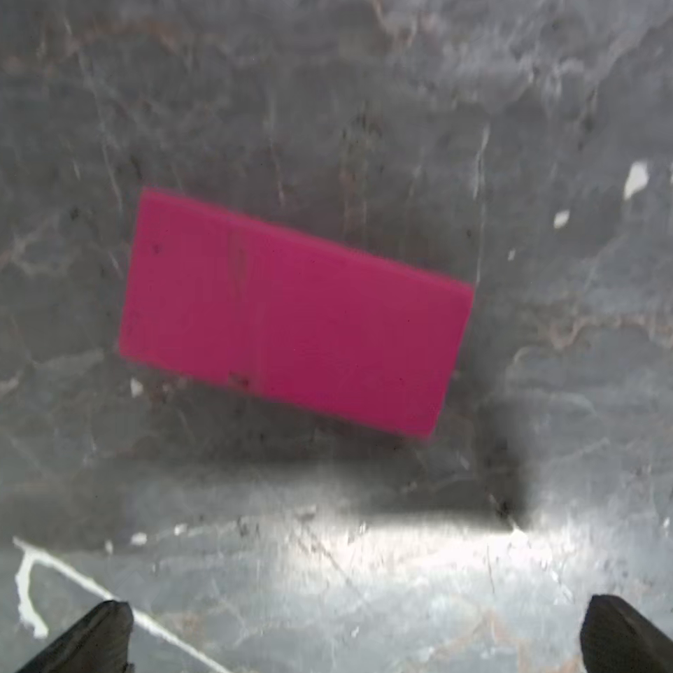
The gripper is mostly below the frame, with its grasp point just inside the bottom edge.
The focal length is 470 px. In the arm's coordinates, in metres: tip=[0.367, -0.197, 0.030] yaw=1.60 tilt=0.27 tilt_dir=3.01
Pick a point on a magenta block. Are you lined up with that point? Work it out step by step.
Magenta block: pixel (296, 311)
Where the gripper would land: (357, 583)
Offset right in the image ≈ -0.011 m
Offset up in the image ≈ 0.060 m
Image right, in the arm's axes = (cos(yaw), sin(yaw)) = (cos(1.60), sin(1.60)) = (-0.029, 1.000)
Image up, in the arm's axes = (-sin(yaw), cos(yaw)) = (-1.000, -0.029)
Move = offset right * image right + offset up * image up = -0.011 * (-0.029, 1.000) + 0.060 * (-1.000, -0.029) = (-0.060, -0.013) m
New position = tip + move = (0.367, -0.197) + (-0.060, -0.013) = (0.307, -0.210) m
Length of the move = sqrt((-0.060)^2 + (-0.013)^2) = 0.061 m
Lined up (within 0.02 m)? 0.061 >= 0.02, so no
